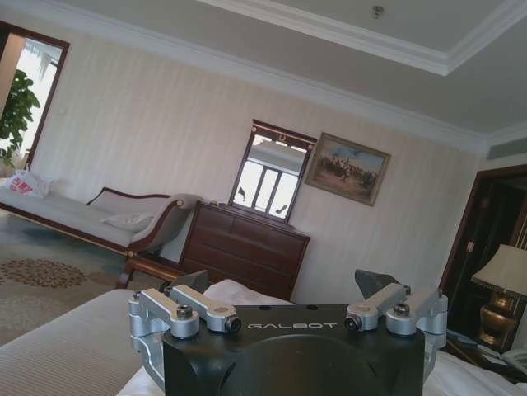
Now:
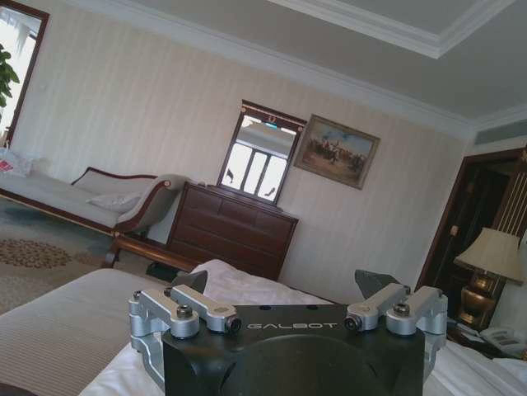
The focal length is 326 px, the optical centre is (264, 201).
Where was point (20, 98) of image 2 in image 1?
[40, 122]
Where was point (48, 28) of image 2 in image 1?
[68, 56]
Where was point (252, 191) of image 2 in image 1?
[263, 209]
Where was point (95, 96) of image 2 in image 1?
[110, 119]
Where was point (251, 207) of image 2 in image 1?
[263, 225]
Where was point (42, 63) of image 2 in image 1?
[62, 89]
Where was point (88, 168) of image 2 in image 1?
[103, 189]
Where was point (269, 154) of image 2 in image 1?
[280, 171]
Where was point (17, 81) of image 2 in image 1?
[38, 106]
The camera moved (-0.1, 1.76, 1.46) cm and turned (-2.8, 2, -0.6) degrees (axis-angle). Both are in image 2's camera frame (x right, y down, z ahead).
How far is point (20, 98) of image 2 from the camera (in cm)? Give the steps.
Same point in image 1: (40, 122)
Lens distortion: small
Without the rotation = (40, 122) rotated by (2.8, -2, 0.6) degrees = (21, 100)
Parallax in y = 100 - 98 = 2 px, too small to triangulate
Depth by eye ~ 354.0 cm
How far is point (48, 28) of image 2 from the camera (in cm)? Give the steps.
Same point in image 1: (68, 56)
Lens distortion: small
Without the rotation = (68, 56) rotated by (2.8, -2, 0.6) degrees = (49, 31)
Parallax in y = 31 - 28 = 3 px, too small to triangulate
Depth by eye ~ 350.6 cm
